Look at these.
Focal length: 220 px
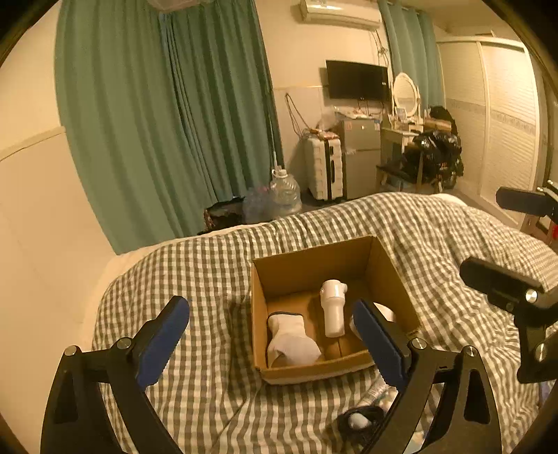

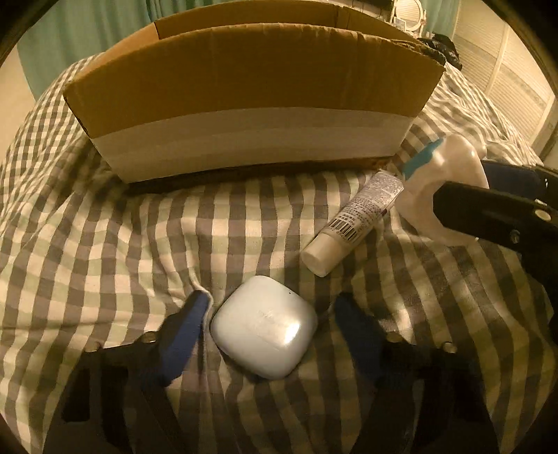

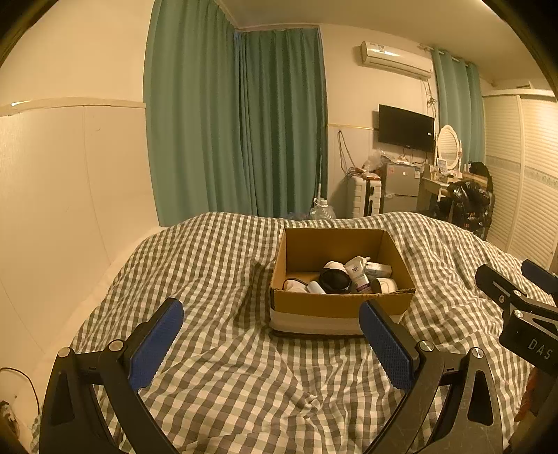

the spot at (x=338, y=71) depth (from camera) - 1.73 meters
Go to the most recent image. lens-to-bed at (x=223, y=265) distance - 0.46 meters
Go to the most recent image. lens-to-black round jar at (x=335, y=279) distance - 0.37 meters
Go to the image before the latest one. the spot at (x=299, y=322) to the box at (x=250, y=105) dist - 0.11 meters
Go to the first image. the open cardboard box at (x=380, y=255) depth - 0.33 meters
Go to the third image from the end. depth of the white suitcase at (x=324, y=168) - 1.79 meters
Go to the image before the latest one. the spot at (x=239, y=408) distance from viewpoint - 0.08 meters
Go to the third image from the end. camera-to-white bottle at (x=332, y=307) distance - 0.33 meters
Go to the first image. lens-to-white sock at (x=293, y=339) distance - 0.29 meters
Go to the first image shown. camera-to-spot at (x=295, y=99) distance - 1.80 meters
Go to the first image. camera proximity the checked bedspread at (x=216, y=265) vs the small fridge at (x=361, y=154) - the checked bedspread
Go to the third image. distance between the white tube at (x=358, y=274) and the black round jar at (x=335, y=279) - 0.04 meters
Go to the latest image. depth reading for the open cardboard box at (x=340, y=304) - 0.27 meters
